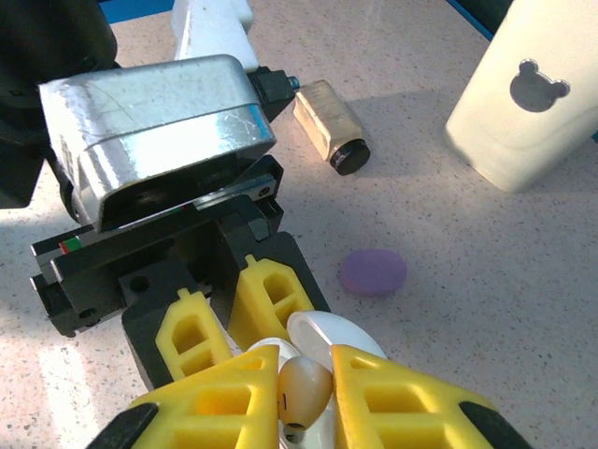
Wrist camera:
In this image, the depth of the small gold bottle at 329,126 is roughly 38.1 cm.
The earbud at 305,388 sits 8.3 cm from the camera.
As the crow flies, the small gold bottle at 329,126 to the open lid at 341,332 is 30.5 cm.
From where the picture was taken, the lilac pebble-shaped case at 372,272 is about 33.1 cm away.
The open lid at 341,332 has a depth from the camera of 10.9 cm.
The estimated distance from the earbud at 305,388 to the lilac pebble-shaped case at 372,272 is 25.7 cm.
The depth of pixel 553,427 is 30.6 cm.
